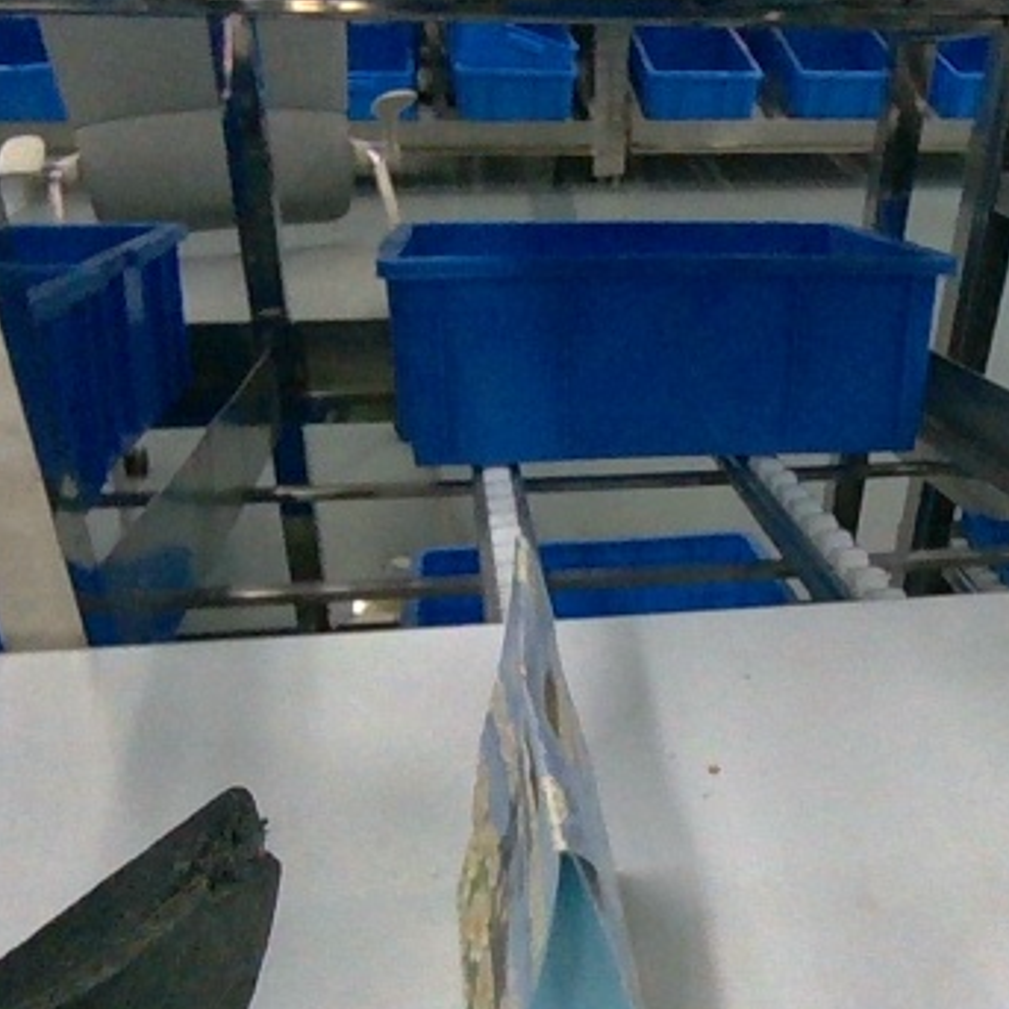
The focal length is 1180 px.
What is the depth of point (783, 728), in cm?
51.8
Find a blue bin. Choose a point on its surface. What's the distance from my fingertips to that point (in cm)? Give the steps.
Where the fingertips would meet: pixel (764, 834), depth ≈ 10.1 cm
Blue bin: pixel (563, 380), depth ≈ 96.8 cm
Forward = object depth − fingertip depth = 96.8 − 10.1 = 86.7 cm
Right of the fingertips ≈ -8.8 cm
Down from the fingertips ≈ -17.6 cm
Straight-line distance = √(forward² + right² + down²) = √(86.7² + (-8.8)² + (-17.6)²) = 88.9 cm
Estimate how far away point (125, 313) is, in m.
0.98
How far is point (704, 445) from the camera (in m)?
1.01
